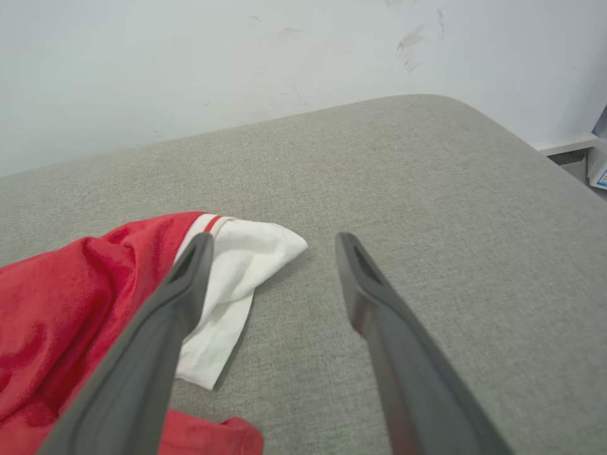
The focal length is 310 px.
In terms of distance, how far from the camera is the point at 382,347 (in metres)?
0.08

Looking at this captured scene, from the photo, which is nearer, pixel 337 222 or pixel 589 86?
pixel 337 222

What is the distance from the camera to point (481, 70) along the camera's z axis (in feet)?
2.05

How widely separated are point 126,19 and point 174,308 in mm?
542

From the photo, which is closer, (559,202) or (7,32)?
(559,202)

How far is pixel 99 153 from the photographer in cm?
55.3

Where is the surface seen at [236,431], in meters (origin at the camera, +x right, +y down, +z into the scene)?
(-0.032, 0.098, 0.145)

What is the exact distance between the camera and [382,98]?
45.8 centimetres

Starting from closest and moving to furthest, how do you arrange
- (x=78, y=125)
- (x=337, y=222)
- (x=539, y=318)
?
1. (x=539, y=318)
2. (x=337, y=222)
3. (x=78, y=125)

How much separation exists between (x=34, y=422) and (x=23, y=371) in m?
0.03

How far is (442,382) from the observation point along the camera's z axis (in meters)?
0.07

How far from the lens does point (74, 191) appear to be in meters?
0.32

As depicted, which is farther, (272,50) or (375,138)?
(272,50)

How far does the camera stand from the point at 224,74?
518 mm

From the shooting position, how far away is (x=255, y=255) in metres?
0.20

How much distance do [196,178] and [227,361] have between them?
20.0 centimetres

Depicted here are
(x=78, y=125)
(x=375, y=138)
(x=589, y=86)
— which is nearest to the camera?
(x=375, y=138)

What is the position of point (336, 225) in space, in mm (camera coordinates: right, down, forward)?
(26, -2, 259)

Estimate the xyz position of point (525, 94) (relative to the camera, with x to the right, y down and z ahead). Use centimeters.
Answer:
(47.0, -28.2, 68.4)

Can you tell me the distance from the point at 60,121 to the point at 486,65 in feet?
2.63

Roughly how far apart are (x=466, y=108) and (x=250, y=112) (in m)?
0.35

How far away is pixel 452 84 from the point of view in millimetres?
631

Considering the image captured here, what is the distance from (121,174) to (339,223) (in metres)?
0.26
